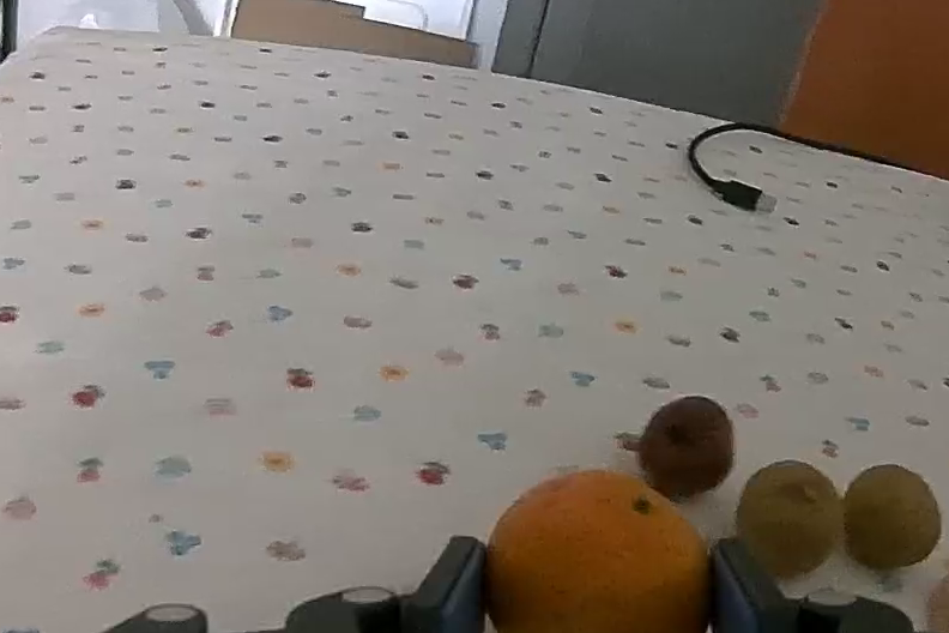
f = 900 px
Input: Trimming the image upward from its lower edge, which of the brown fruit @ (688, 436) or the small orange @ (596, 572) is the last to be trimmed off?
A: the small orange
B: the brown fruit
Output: B: the brown fruit
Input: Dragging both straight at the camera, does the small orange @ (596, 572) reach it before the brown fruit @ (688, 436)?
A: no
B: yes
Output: B: yes
